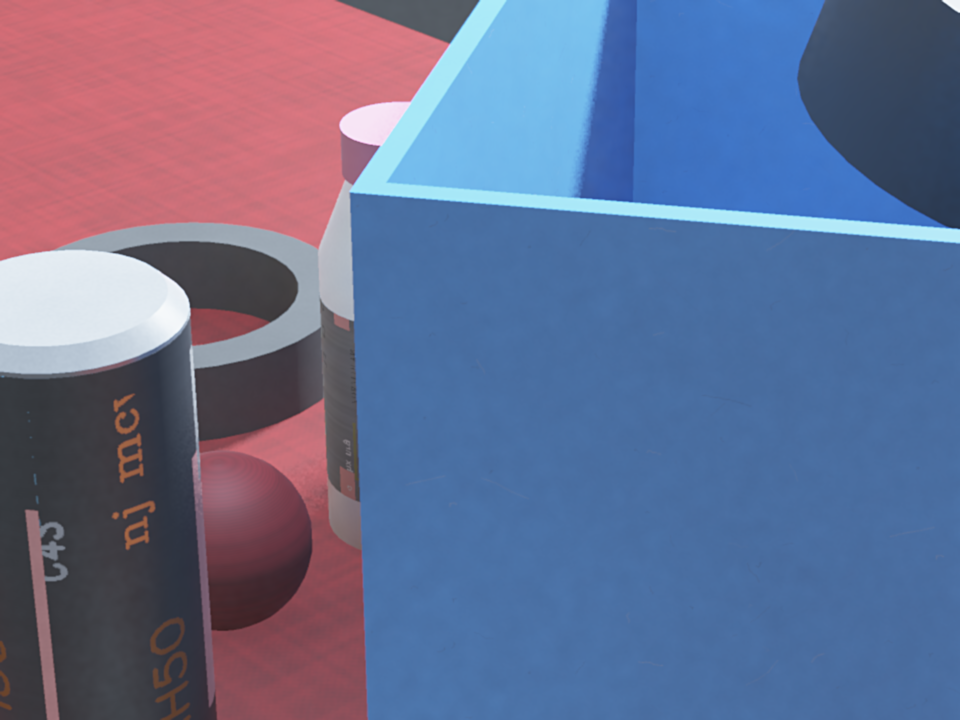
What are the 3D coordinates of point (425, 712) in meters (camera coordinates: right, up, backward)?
(-0.011, -0.073, -0.521)

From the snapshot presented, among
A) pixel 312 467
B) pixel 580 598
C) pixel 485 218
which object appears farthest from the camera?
pixel 312 467

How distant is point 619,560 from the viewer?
494 mm

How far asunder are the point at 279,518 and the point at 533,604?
0.139m

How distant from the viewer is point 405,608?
20.08 inches

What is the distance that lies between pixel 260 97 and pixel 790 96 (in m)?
0.290

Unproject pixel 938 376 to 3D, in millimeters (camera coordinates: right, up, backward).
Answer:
(84, -3, -461)

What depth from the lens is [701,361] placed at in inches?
18.51

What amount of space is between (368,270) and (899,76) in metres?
0.159

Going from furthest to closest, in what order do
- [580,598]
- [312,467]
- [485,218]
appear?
[312,467] > [580,598] > [485,218]

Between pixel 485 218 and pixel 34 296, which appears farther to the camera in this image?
pixel 34 296

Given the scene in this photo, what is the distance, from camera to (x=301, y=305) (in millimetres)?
763

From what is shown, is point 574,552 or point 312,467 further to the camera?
point 312,467

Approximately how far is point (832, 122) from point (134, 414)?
189 mm

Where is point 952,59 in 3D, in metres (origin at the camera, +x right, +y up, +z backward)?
(0.105, 0.067, -0.564)

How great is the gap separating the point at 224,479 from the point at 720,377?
192 millimetres

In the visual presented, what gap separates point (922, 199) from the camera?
581 millimetres

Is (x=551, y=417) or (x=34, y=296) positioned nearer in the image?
(x=551, y=417)

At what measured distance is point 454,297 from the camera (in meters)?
0.476

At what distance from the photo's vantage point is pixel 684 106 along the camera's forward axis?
0.765 meters

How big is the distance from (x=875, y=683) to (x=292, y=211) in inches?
17.05

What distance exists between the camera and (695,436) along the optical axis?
1.567ft

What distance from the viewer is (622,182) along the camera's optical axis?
2.488ft
